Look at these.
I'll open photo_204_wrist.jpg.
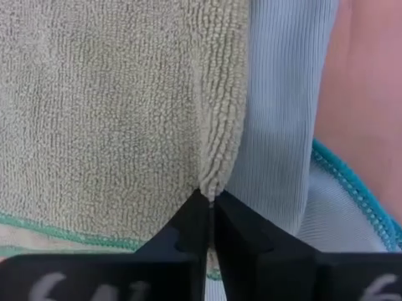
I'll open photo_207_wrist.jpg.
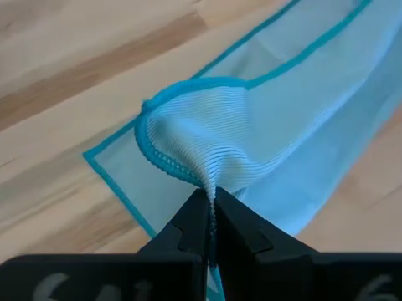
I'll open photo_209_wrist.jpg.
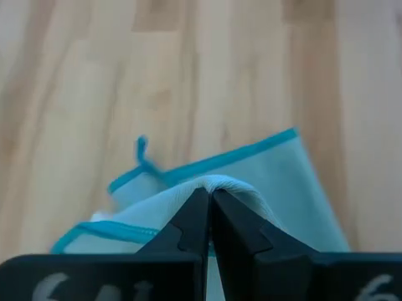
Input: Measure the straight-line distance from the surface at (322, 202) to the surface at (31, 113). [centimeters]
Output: around 24.6 cm
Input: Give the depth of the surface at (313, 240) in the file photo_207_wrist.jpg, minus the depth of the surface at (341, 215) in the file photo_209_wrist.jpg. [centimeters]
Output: 4.2 cm
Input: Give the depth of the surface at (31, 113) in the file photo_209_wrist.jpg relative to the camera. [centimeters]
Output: around 23.1 cm
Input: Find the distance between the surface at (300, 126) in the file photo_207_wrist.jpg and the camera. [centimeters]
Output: around 24.8 cm
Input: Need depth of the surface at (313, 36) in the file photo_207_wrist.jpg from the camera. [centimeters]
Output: around 29.1 cm
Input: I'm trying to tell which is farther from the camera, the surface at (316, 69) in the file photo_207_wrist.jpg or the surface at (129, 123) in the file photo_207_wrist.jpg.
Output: the surface at (316, 69) in the file photo_207_wrist.jpg
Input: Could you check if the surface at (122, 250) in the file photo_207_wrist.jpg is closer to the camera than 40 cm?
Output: yes
